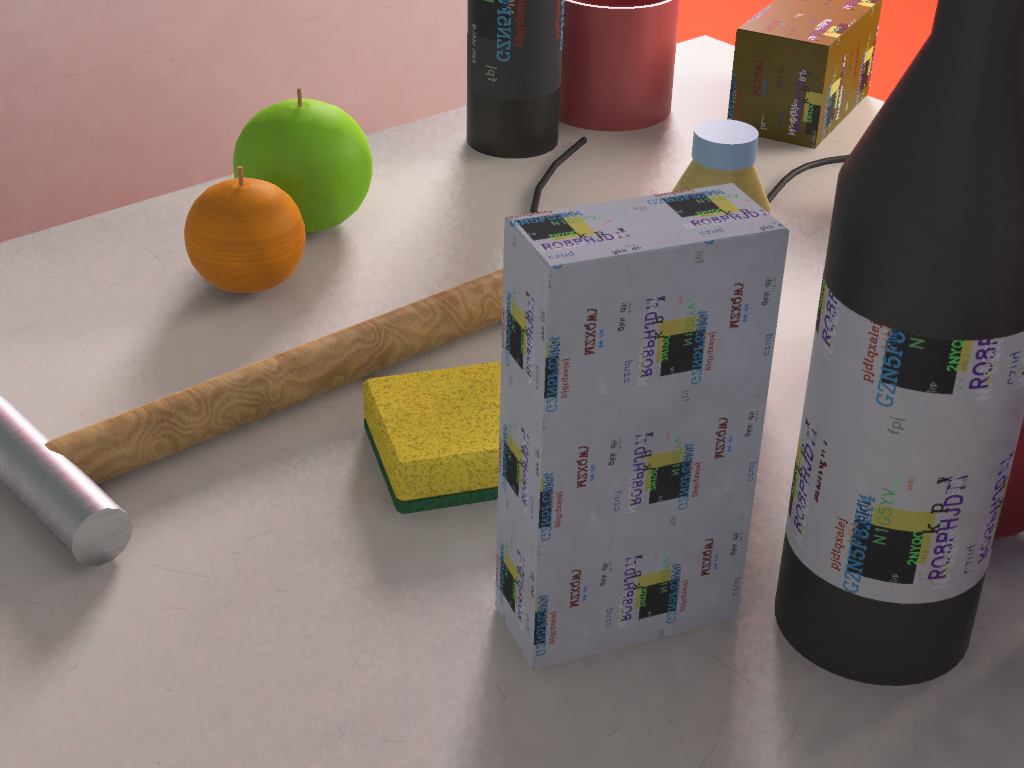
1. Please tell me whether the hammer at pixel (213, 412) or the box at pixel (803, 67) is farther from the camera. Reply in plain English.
The box is the more distant one.
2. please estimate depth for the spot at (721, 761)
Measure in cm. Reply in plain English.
That's 54.3 cm.
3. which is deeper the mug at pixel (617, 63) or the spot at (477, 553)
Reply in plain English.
It would be the mug at pixel (617, 63).
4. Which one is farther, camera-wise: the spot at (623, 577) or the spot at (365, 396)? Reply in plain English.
The spot at (365, 396) is farther.
